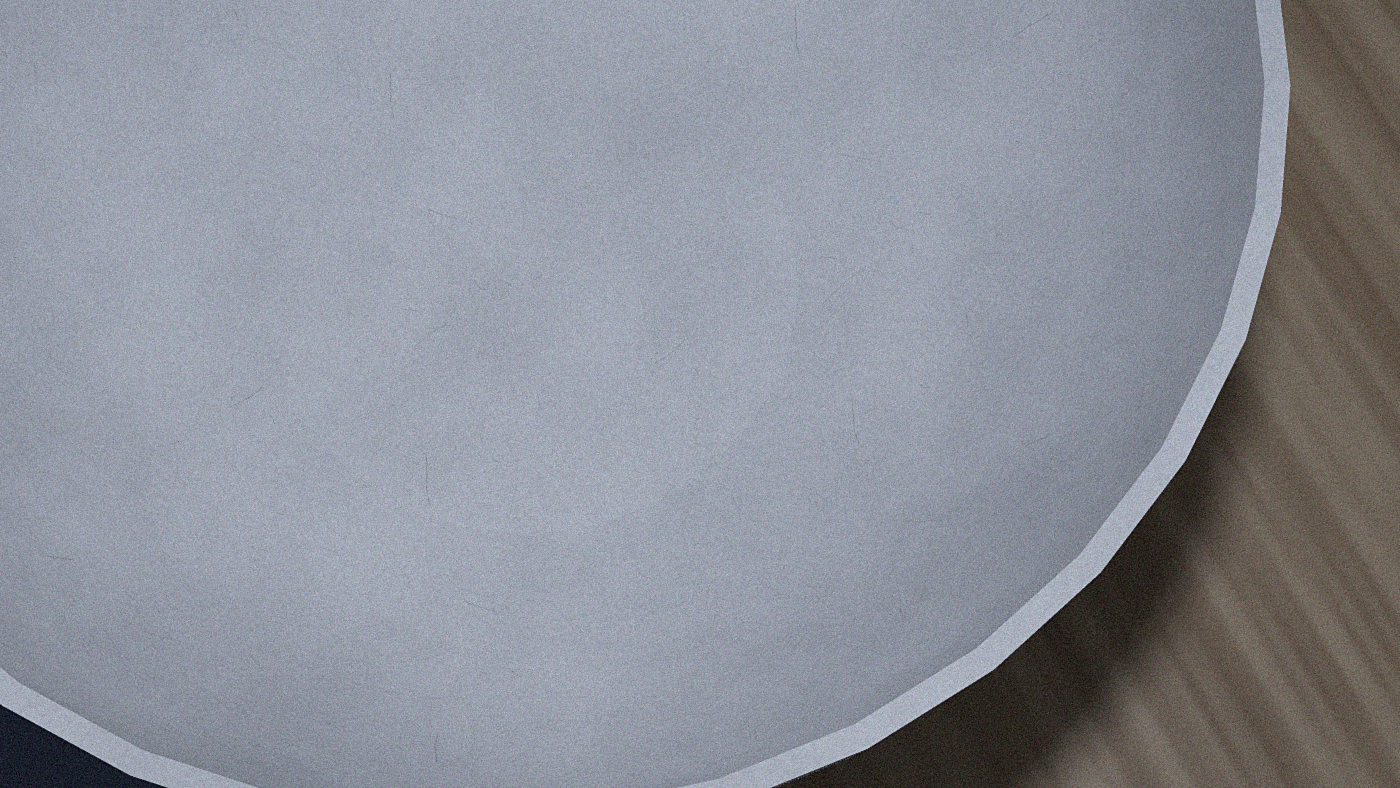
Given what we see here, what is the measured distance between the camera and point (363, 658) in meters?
0.359

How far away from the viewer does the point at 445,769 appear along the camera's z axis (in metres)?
0.333

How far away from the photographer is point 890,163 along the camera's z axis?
15.35 inches

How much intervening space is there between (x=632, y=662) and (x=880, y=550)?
0.036m

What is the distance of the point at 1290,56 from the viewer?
40.6 cm

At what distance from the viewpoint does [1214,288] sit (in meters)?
0.321

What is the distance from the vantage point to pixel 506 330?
0.388 m

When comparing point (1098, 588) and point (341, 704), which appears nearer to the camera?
point (341, 704)

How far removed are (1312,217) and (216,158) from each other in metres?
0.159

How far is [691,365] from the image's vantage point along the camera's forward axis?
386 millimetres

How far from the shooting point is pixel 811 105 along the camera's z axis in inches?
15.58

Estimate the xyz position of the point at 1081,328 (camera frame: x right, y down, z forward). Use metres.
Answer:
(0.050, -0.009, 0.355)

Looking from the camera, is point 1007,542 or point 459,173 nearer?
point 1007,542

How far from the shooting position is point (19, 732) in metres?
1.046

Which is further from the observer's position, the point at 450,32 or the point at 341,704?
the point at 450,32

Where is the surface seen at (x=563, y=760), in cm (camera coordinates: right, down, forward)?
(-1.7, 4.5, 33.6)

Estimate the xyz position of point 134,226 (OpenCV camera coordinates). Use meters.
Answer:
(-0.080, -0.024, 0.385)

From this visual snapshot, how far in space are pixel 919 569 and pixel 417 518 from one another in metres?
0.073

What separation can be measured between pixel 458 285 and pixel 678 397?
36mm

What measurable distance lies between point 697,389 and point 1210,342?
94 millimetres

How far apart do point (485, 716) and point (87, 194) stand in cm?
9.6
